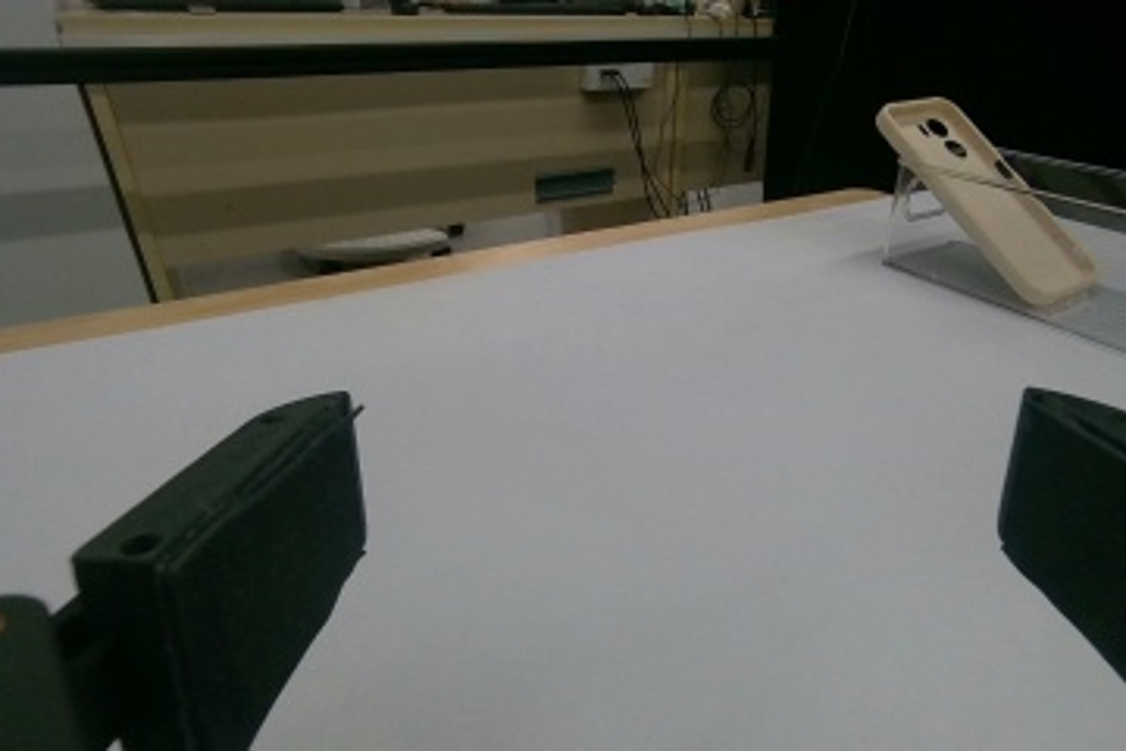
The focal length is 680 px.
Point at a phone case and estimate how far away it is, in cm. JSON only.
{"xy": [1027, 245], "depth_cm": 42.3}
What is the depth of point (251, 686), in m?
0.07
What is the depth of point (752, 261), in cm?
48.9
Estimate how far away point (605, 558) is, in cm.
22.8
